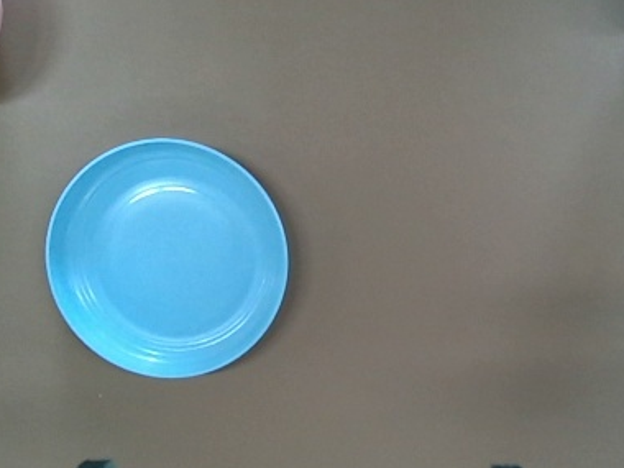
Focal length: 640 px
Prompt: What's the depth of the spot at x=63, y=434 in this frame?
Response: Depth: 56.8 cm.

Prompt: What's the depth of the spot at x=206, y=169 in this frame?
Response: Depth: 52.9 cm.

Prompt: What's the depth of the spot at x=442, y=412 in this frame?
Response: Depth: 54.7 cm.

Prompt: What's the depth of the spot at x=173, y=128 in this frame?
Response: Depth: 53.8 cm.

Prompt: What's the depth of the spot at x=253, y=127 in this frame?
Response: Depth: 53.4 cm.

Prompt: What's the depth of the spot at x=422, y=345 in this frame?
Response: Depth: 54.3 cm.

